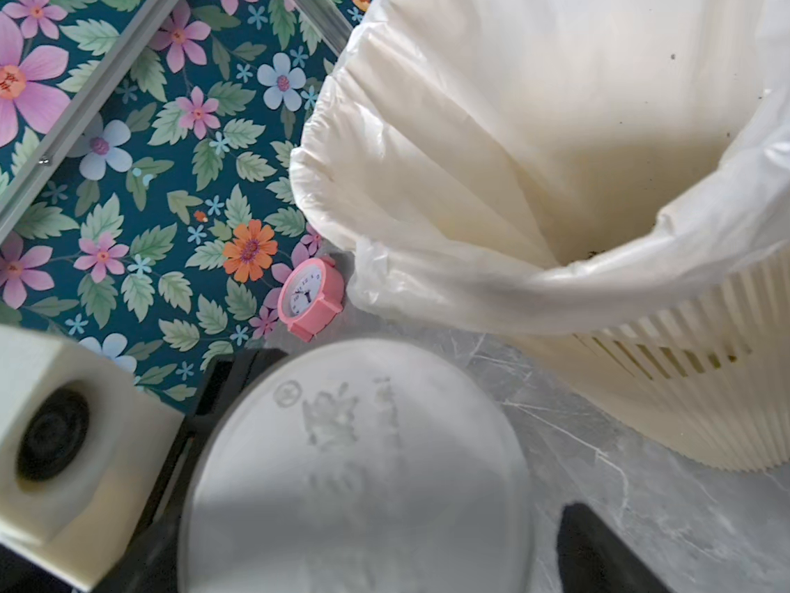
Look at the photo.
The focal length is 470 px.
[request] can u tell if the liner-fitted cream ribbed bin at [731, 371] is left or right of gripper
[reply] right
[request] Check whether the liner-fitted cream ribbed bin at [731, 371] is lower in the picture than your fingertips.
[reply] no
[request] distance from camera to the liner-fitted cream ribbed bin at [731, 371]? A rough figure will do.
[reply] approximately 186 millimeters
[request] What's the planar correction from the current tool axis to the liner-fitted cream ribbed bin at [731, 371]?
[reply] 144 millimeters right; 31 millimeters down
